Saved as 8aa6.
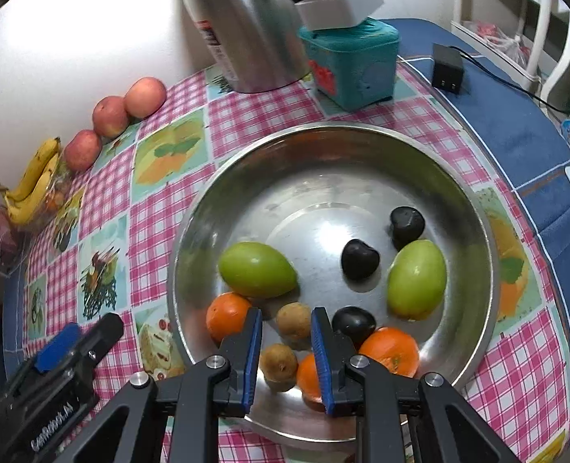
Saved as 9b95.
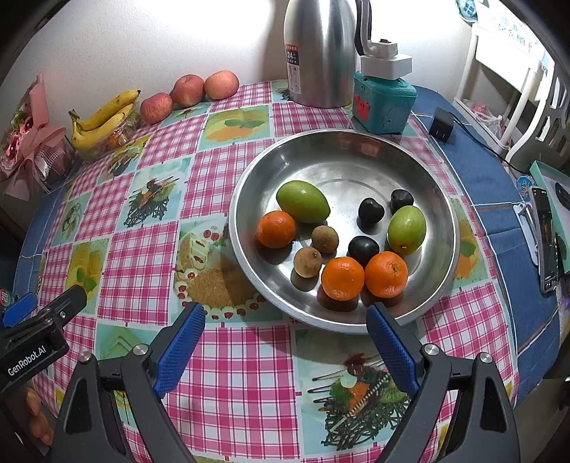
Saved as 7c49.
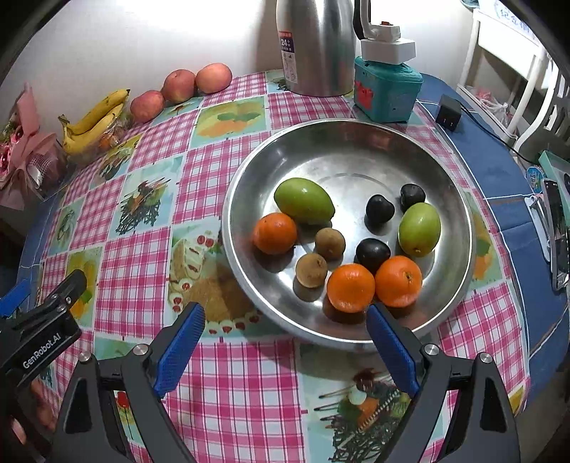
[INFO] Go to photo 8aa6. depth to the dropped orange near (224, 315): 6.1 inches
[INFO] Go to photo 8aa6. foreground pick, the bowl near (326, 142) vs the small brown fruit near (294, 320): The small brown fruit
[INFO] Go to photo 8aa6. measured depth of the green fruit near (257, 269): 6.2 inches
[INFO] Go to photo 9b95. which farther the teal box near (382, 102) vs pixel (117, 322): The teal box near (382, 102)
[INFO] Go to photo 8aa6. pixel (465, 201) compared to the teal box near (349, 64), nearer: Pixel (465, 201)
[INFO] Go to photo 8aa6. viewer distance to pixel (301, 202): 8.2 inches
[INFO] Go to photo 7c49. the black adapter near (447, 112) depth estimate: 8.8 inches
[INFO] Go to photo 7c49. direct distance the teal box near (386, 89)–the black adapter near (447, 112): 5.2 inches
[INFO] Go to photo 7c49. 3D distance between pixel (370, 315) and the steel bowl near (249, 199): 6.0 inches
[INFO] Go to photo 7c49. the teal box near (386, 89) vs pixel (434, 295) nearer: Pixel (434, 295)
